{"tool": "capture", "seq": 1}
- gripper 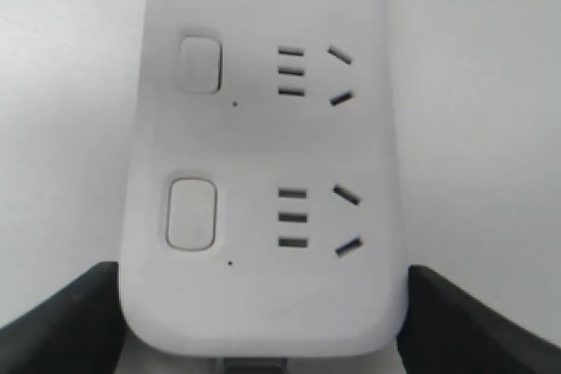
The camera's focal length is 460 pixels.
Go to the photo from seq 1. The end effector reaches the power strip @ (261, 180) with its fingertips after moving 0 centimeters left, 4 centimeters up and 0 centimeters back.
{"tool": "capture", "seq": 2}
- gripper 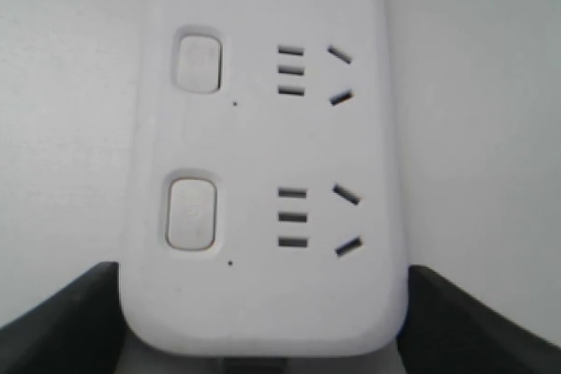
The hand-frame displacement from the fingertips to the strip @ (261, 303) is 0 centimeters left, 2 centimeters up and 2 centimeters back.
